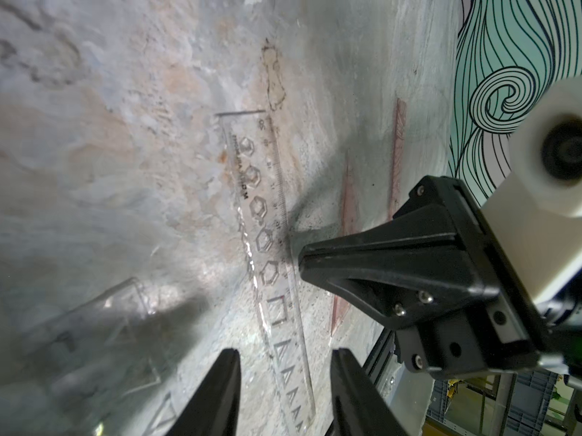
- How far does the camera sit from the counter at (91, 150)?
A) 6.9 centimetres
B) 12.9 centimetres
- A) 6.9 centimetres
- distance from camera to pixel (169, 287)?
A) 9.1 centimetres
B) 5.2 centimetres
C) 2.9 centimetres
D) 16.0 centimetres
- A) 9.1 centimetres
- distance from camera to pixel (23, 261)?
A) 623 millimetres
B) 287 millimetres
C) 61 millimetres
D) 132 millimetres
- C) 61 millimetres
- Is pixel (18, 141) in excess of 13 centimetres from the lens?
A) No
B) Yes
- A) No
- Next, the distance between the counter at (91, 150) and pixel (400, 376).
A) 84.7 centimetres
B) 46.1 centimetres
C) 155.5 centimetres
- B) 46.1 centimetres
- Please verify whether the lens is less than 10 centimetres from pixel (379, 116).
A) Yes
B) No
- B) No
